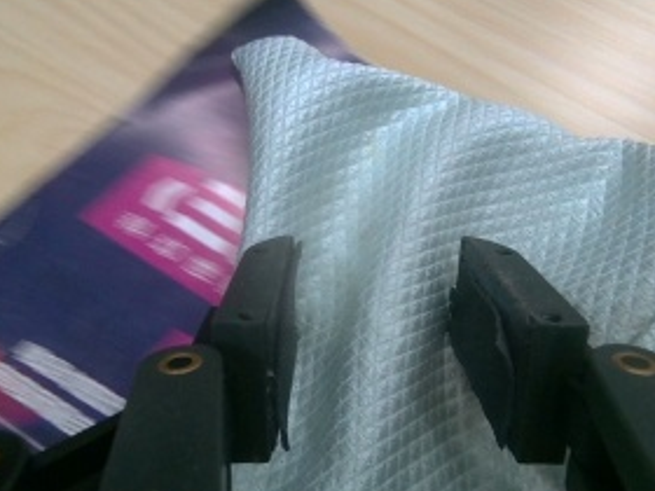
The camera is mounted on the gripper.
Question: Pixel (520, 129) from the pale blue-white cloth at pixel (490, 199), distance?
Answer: 0.020 m

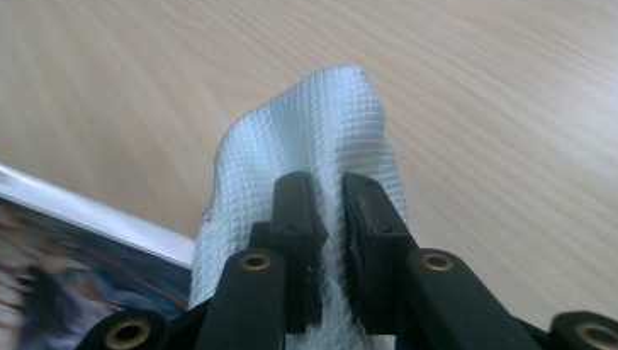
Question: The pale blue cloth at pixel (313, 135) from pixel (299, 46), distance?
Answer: 0.197 m

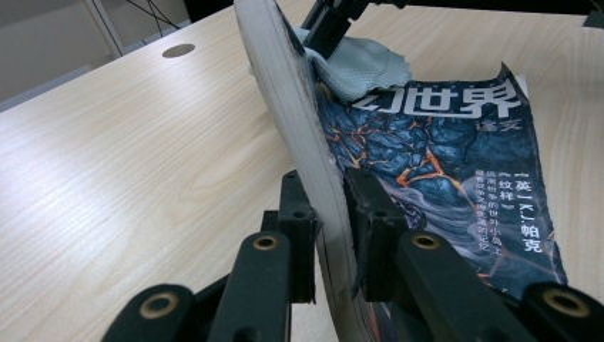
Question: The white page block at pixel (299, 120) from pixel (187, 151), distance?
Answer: 0.222 m

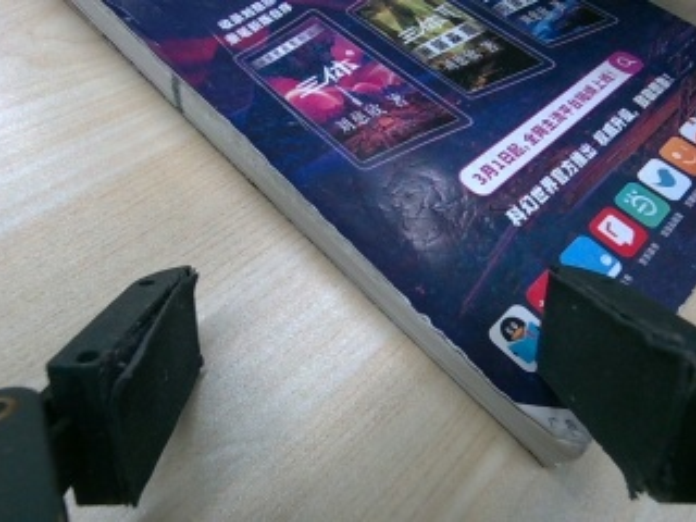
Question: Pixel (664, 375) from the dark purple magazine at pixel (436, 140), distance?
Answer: 0.090 m

